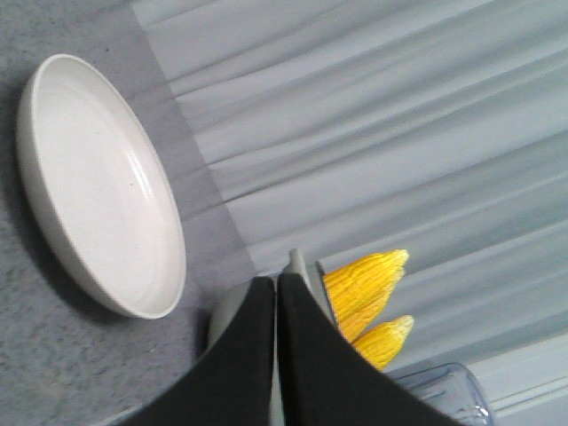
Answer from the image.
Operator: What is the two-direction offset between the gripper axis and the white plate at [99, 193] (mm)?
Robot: 120 mm left, then 39 mm down.
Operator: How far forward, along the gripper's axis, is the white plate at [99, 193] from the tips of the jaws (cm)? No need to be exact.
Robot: 19 cm.
